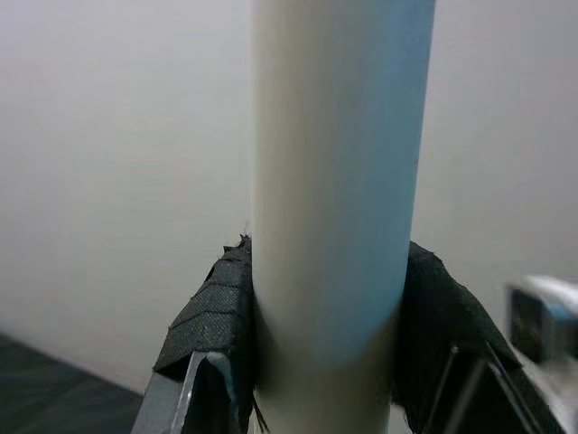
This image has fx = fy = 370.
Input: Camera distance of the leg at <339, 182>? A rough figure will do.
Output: 6 cm
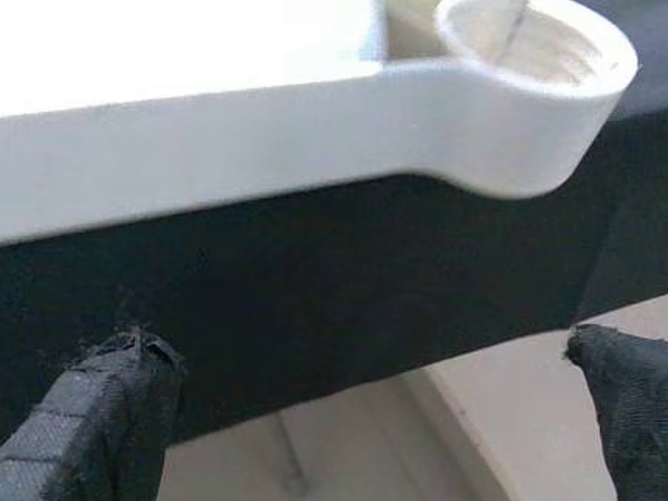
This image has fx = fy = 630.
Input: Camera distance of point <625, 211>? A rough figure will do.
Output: 24 cm
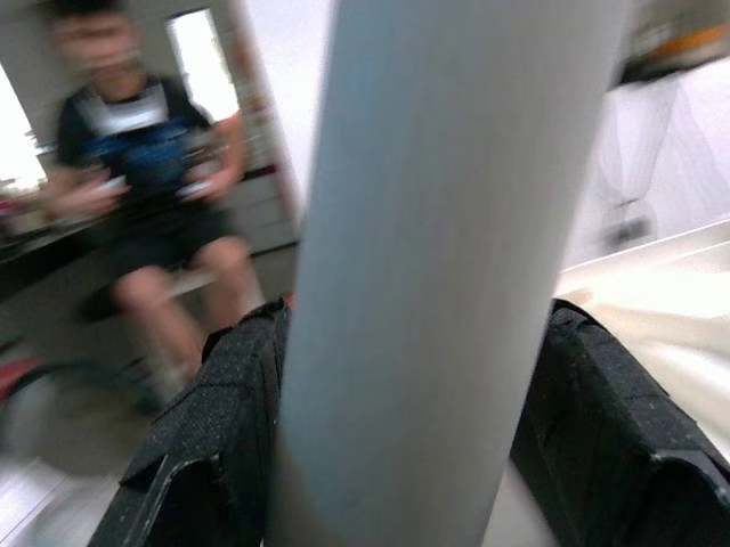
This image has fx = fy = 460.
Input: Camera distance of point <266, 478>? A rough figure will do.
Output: 7 cm
